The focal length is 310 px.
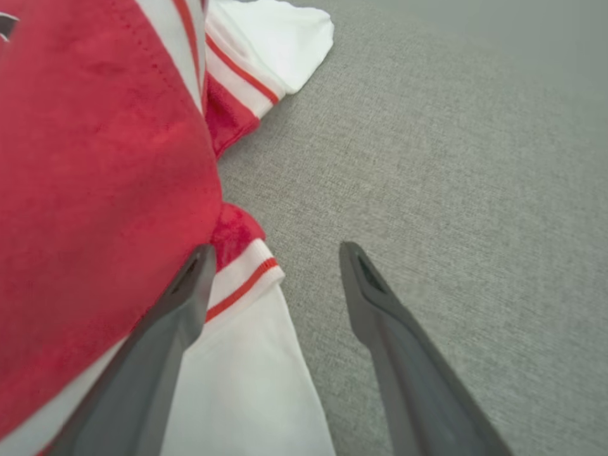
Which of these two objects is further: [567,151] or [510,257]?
[567,151]

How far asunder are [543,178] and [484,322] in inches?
4.09

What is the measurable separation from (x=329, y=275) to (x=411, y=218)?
0.168ft

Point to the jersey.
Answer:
[37,190]

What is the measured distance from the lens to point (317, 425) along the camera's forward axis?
104mm

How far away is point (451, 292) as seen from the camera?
0.14 meters

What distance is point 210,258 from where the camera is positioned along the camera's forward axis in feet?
0.33

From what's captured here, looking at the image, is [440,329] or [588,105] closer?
[440,329]

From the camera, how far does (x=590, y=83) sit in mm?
284

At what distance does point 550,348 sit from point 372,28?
244mm

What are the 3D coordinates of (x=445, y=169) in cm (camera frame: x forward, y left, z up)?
(17.3, -7.4, 3.1)

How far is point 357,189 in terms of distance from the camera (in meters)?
0.15

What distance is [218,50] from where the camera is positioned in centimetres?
15.9

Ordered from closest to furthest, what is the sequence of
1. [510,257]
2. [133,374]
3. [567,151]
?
[133,374] < [510,257] < [567,151]

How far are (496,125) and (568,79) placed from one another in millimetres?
139

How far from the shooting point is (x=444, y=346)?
4.89 inches

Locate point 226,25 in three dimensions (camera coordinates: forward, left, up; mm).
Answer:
(164, 42, 111)

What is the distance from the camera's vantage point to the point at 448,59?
24.8 cm
